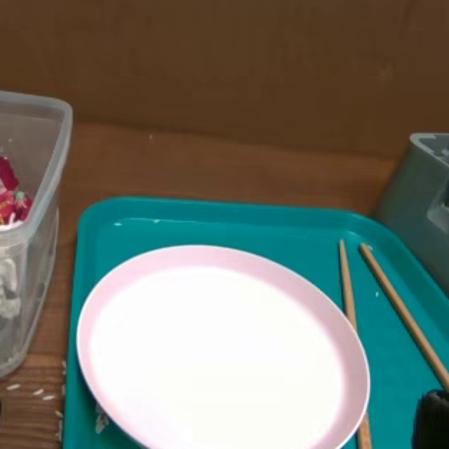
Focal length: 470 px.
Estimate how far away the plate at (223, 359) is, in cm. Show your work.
Real span ≈ 18.1 cm
Edges: (89, 295), (354, 428)
Span in pixels = sqrt((354 - 89)^2 + (428 - 295)^2) = 297 px
Depth = focal length * real span / span in pixels = 470 * 18.1 / 297 = 28.6 cm
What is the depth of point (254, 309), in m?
0.349
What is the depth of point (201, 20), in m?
0.536
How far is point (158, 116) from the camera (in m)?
0.598
